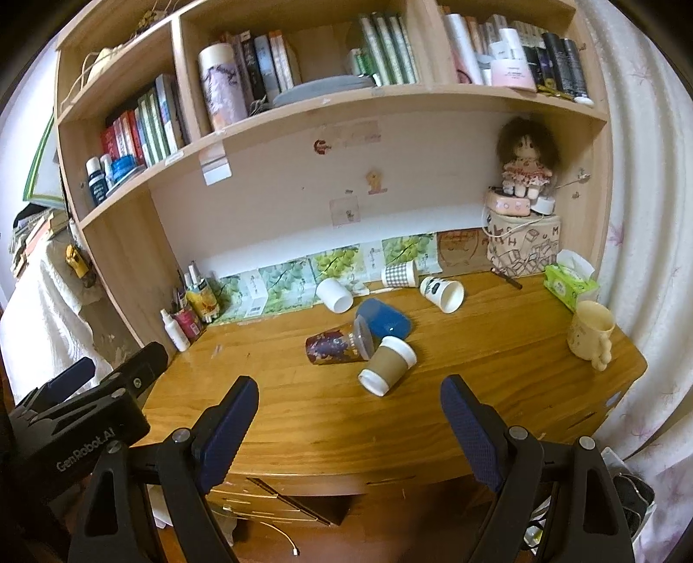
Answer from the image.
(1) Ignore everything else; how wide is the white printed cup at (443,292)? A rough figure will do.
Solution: I'd put it at 6 cm.
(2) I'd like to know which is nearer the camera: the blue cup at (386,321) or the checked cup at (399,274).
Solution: Going with the blue cup.
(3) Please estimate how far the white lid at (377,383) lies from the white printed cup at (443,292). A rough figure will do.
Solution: Around 26 cm, point to point.
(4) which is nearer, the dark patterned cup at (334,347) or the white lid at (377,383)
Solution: The white lid sits closer.
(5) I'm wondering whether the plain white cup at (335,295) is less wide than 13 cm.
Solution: Yes.
